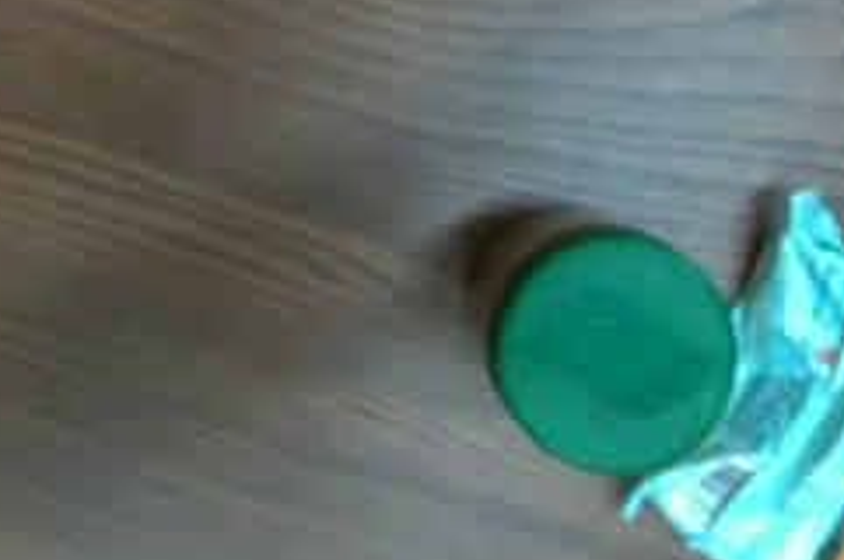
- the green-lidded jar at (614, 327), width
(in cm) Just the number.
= 6.6
